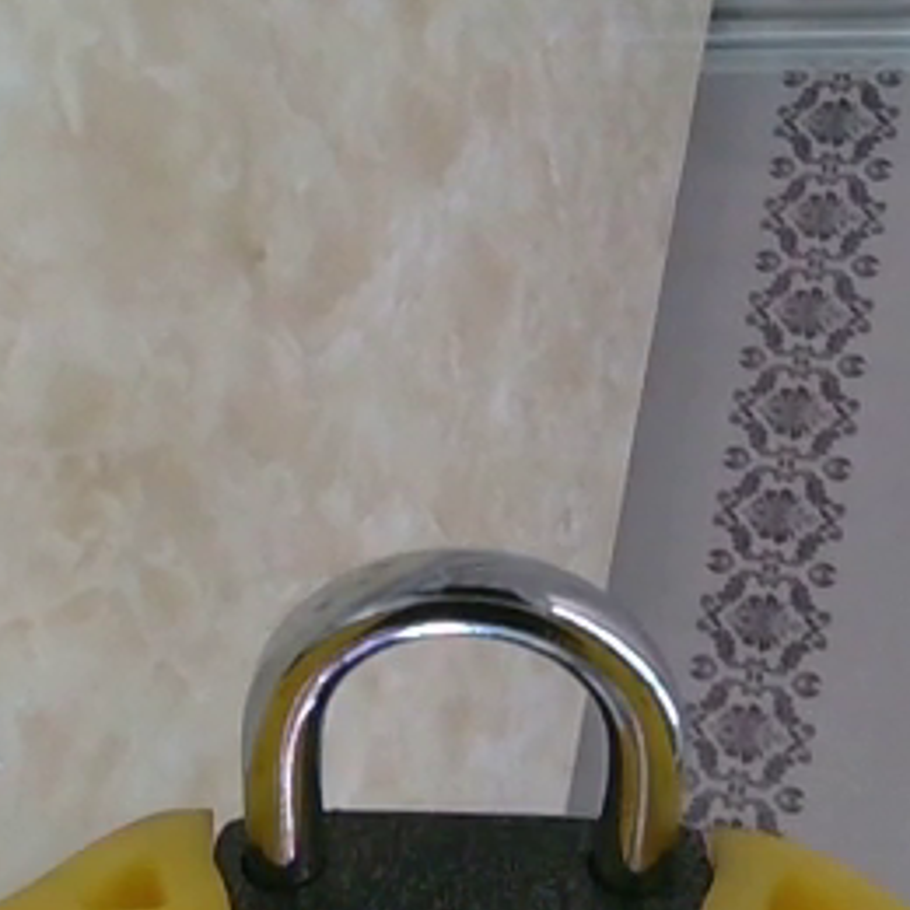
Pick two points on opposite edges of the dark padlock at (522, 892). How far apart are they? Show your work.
Actual span ≈ 2.9 cm
Edge pixels: (229, 892), (705, 892)
Span in the image = 705 − 229 = 476 px
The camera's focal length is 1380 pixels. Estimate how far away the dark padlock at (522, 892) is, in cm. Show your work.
Distance = focal length × actual span ÷ span in the image = 1380 × 2.9 ÷ 476 = 8.4 cm
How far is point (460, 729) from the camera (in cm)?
55.6
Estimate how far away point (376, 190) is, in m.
0.450
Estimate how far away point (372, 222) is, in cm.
45.0
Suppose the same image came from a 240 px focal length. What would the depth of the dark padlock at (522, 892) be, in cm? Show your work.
Distance = focal length × actual span ÷ span in the image = 240 × 2.9 ÷ 476 = 1.5 cm
